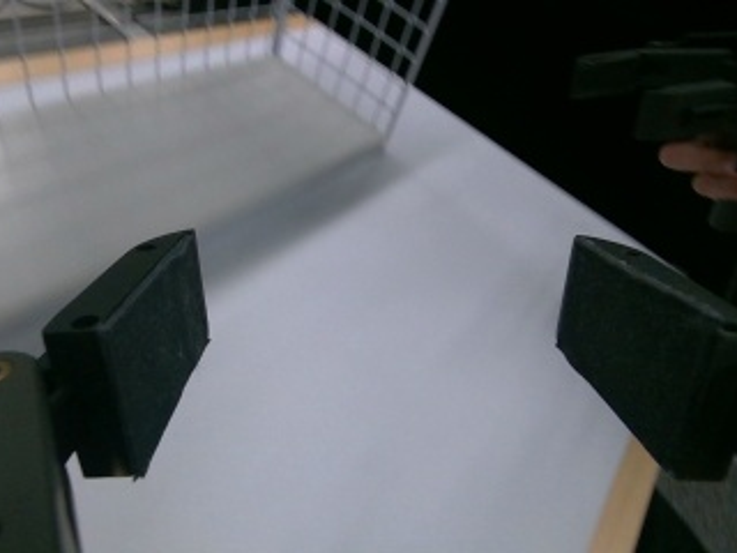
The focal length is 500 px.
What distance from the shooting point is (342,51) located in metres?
0.572

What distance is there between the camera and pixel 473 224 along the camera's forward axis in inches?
17.33

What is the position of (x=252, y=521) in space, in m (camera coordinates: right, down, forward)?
(-0.054, 0.114, 0.230)

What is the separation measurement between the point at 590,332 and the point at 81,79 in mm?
419

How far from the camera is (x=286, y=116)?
433 millimetres

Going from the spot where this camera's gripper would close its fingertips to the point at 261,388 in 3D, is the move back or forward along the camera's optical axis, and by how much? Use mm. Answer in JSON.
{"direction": "forward", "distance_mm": 167}

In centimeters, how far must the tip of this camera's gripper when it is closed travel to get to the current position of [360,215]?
29.5

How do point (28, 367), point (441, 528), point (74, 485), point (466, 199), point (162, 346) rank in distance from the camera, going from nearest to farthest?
point (28, 367)
point (162, 346)
point (74, 485)
point (441, 528)
point (466, 199)

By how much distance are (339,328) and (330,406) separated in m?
0.055

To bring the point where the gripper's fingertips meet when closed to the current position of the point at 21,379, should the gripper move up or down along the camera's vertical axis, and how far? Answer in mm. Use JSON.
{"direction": "down", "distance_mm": 18}

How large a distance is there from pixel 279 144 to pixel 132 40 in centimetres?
17.3

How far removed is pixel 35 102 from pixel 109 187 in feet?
0.331

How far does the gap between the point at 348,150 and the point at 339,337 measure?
0.611ft

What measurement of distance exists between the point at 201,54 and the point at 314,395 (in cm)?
34.6

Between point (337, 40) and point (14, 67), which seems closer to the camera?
point (14, 67)

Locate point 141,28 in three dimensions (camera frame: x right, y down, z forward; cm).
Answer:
(-21.0, -22.9, 45.1)

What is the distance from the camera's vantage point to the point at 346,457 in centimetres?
26.5

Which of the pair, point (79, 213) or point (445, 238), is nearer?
point (79, 213)

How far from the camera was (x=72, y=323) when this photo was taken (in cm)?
6.9

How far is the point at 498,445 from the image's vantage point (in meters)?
0.301

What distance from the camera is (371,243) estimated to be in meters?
0.382

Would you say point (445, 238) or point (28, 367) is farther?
point (445, 238)

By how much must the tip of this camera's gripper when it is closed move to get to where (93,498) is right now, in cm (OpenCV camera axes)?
(-12.2, 10.2, 10.6)

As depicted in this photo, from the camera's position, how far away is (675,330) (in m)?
0.080

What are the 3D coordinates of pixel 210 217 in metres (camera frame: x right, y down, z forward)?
(-0.106, -0.040, 0.333)

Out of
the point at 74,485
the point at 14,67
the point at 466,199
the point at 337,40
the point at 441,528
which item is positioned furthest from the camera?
the point at 337,40

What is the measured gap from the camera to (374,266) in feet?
1.203
